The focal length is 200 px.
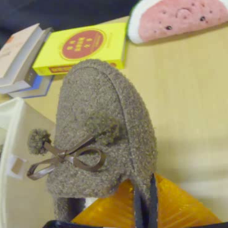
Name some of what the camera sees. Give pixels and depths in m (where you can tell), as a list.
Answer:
- brown fuzzy shoe [102,127]
- watermelon plush [182,12]: 0.393 m
- yellow carton [83,46]: 0.514 m

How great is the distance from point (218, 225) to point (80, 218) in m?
0.067

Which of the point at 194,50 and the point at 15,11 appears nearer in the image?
the point at 194,50

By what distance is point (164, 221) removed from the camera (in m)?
0.084

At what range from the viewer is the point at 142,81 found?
441mm

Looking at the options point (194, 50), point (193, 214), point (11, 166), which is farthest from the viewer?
point (194, 50)

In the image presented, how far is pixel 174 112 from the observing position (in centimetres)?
37.2

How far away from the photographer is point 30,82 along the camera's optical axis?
21.80 inches

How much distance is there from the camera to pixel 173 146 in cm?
33.8

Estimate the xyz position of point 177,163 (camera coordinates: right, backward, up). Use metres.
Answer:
(0.102, -0.318, -0.099)

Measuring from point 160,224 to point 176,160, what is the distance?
256 millimetres

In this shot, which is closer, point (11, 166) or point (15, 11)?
point (11, 166)

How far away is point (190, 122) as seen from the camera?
1.141 feet

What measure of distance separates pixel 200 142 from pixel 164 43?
31.7 cm

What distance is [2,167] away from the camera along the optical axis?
25.9 cm

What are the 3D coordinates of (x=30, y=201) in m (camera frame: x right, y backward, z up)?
(-0.149, -0.285, -0.173)

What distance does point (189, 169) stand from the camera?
0.305 m

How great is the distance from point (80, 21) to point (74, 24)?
0.107 ft
